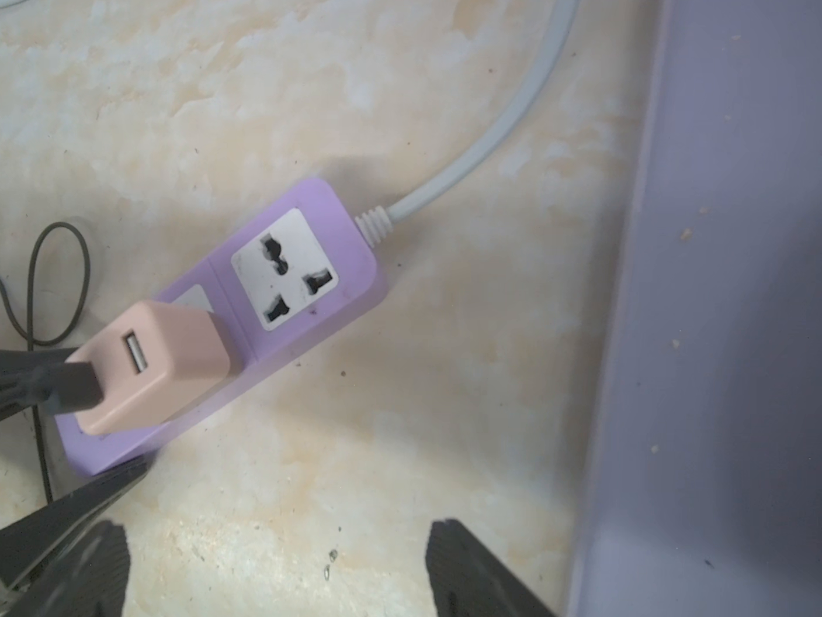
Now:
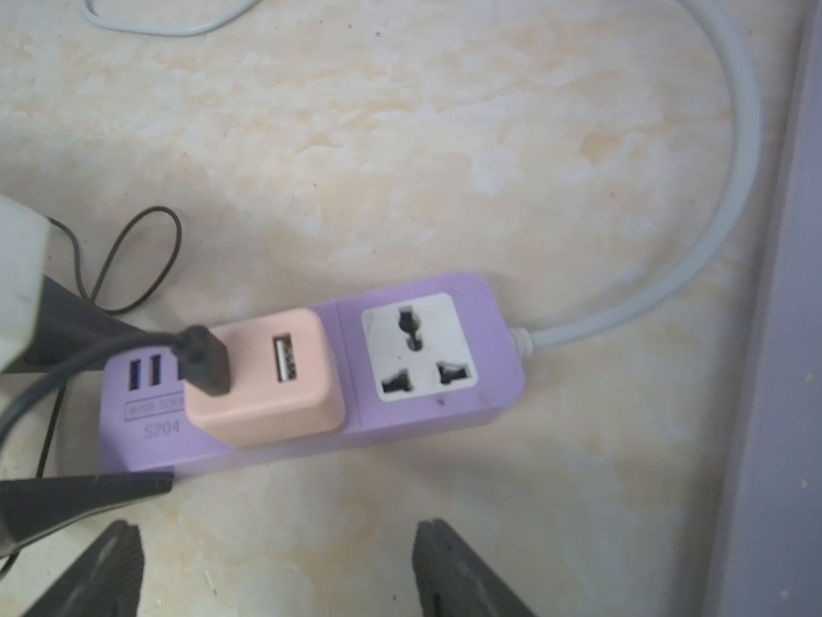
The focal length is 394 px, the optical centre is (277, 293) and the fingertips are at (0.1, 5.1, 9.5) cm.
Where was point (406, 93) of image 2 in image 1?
[264, 4]
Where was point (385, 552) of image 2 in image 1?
[325, 496]
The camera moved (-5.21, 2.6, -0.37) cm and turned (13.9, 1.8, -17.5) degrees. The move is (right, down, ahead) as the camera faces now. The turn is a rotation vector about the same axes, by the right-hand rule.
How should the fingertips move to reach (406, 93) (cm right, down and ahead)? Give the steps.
In image 1: (264, 4)
Lens distortion: small
Corrected for the turn = (264, 4) rotated by (-13.9, -1.8, 17.5) degrees = (317, 136)
Disparity in x = 317 − 406 = -89 px
Pixels from centre = 317 − 277 = 40 px
Depth = (focal length × move right − pixels from centre × move ahead) ÷ disparity = (394 × (-5.21) − 40 × (-0.37)) ÷ (-89) = (-2052.74 − (-14.8)) ÷ (-89) = -2037.94 ÷ (-89) = 22.9 cm
Right of the camera ≈ 7.5 cm
Down from the camera ≈ -10.9 cm
From the fingertips = (right, down, depth) − fingertips = (7.5, -10.9, 22.9) − (0.1, 5.1, 9.5) = (7.4, -16.0, 13.4) cm
Would the fingertips close on that exact spot? no
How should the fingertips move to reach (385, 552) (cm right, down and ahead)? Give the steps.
In image 1: (325, 496)
Lens distortion: small
Corrected for the turn = (325, 496) rotated by (-13.9, -1.8, 17.5) degrees = (229, 640)
Disparity in x = 229 − 385 = -156 px
Pixels from centre = 229 − 277 = -48 px
Depth = (focal length × move right − pixels from centre × move ahead) ÷ disparity = (394 × (-5.21) − (-48) × (-0.37)) ÷ (-156) = (-2052.74 − 17.76) ÷ (-156) = -2070.5 ÷ (-156) = 13.3 cm
Right of the camera ≈ 3.7 cm
Down from the camera ≈ 8.2 cm
From the fingertips = (right, down, depth) − fingertips = (3.7, 8.2, 13.3) − (0.1, 5.1, 9.5) = (3.6, 3.1, 3.8) cm
Would the fingertips close on that exact spot? no
